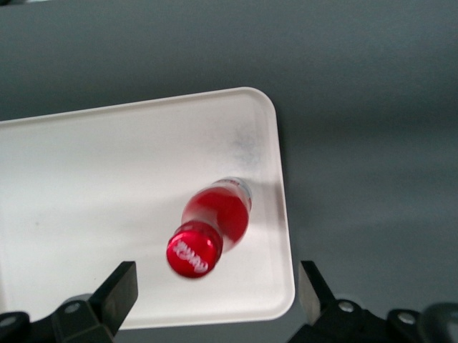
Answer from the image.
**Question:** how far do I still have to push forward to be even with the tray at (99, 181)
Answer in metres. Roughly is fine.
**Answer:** Approximately 0.18 m.

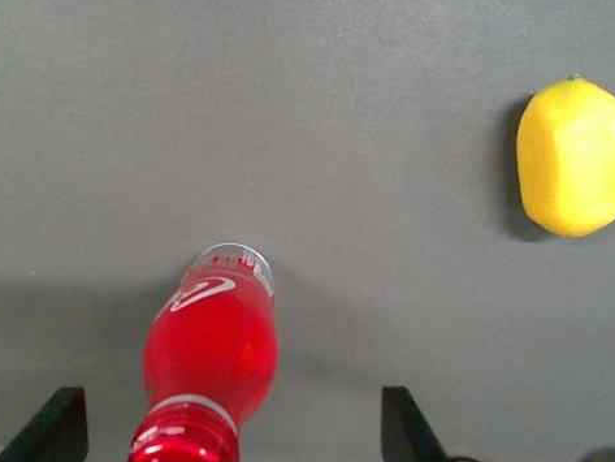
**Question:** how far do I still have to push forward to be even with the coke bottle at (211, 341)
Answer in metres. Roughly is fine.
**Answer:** Approximately 0.01 m.

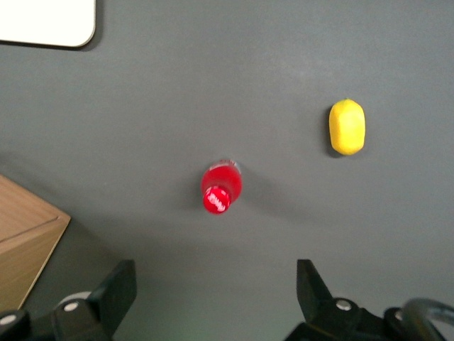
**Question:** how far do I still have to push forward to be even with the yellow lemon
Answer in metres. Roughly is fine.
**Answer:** Approximately 0.25 m.

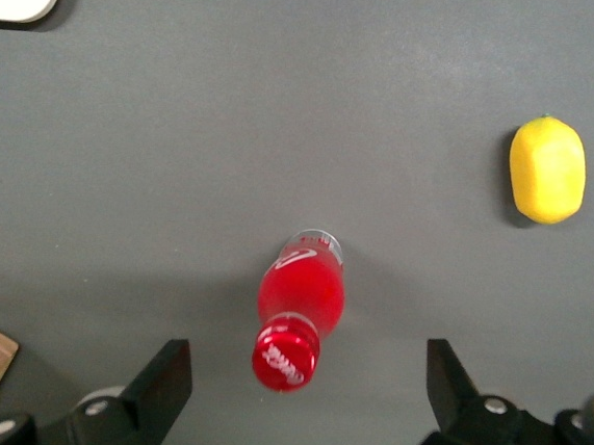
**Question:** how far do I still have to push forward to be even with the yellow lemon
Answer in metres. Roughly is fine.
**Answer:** Approximately 0.15 m.

